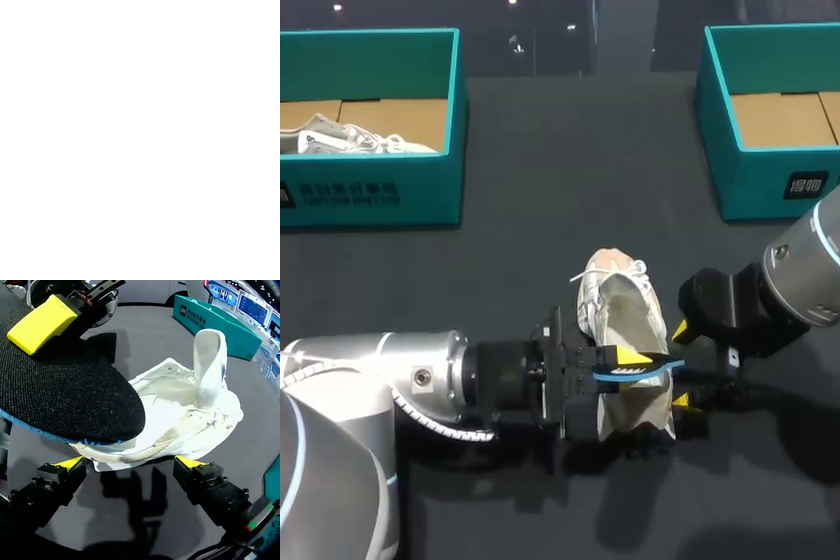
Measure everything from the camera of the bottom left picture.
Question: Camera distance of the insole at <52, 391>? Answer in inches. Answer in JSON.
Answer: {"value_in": 1.7}

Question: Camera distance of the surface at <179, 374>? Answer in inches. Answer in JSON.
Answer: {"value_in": 5.0}

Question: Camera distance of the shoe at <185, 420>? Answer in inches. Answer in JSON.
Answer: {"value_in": 3.9}

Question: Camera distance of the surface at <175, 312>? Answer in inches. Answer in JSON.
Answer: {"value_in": 16.8}

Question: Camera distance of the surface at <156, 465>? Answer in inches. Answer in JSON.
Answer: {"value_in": 7.2}

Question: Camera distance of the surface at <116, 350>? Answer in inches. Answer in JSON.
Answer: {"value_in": 11.9}

